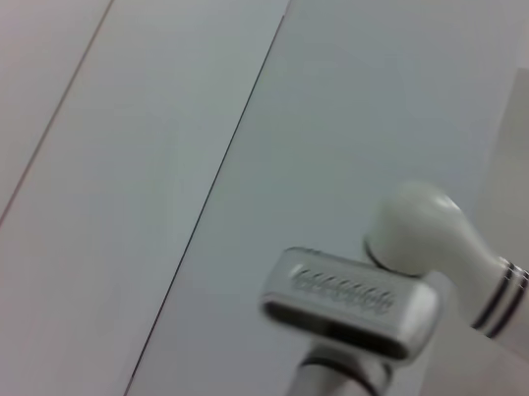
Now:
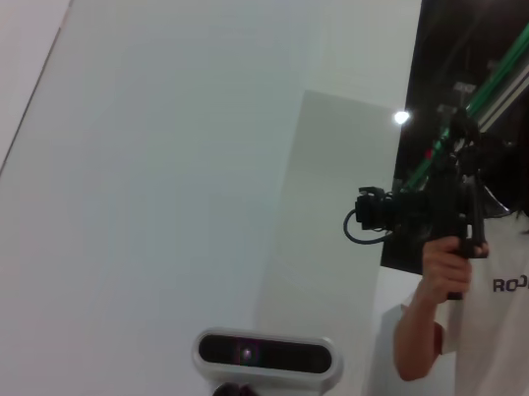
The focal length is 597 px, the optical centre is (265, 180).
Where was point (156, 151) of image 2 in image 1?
[363, 130]
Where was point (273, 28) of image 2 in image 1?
[487, 7]
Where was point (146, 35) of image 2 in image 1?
[359, 20]
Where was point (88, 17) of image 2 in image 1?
[307, 5]
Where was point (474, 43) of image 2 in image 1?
out of view
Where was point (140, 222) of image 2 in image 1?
[345, 194]
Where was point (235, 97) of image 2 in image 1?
[443, 78]
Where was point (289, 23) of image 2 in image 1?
[505, 1]
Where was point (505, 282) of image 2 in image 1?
out of view
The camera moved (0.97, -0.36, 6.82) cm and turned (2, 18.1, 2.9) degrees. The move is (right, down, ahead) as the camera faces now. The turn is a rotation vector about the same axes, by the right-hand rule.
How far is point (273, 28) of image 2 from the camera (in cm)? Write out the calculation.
In image 1: (487, 7)
Lens distortion: small
With the camera's turn undone = (487, 7) rotated by (-2, -18.1, -2.9) degrees = (280, 33)
Shift in x = 280 - 273 = 7 px, too small to triangulate
Estimated depth ~ 103.3 cm
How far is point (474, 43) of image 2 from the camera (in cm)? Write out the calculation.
In image 1: out of view, so can't triangulate
Estimated depth ~ 460.4 cm
